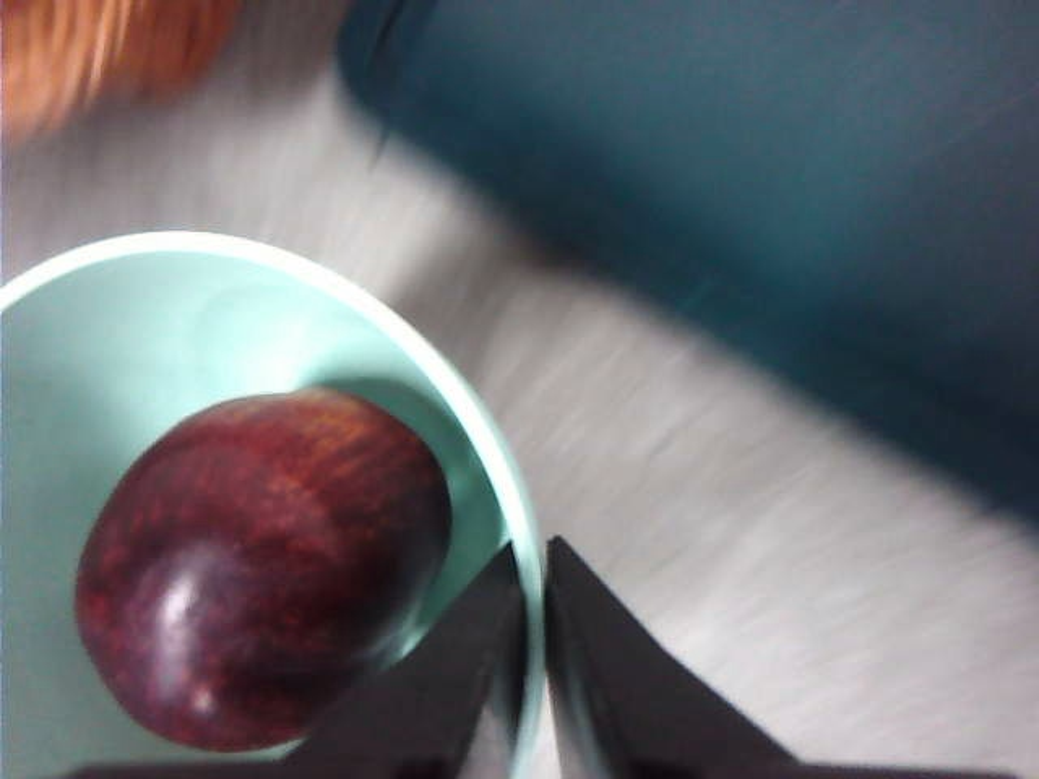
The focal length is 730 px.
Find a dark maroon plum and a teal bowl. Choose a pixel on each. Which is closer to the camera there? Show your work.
Dark maroon plum: at (262, 555), depth ≈ 11.1 cm
Teal bowl: at (135, 331), depth ≈ 14.2 cm
Comparison: 11.1 < 14.2
Answer: dark maroon plum
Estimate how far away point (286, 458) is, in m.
0.122
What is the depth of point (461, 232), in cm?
21.4
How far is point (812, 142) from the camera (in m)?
0.191
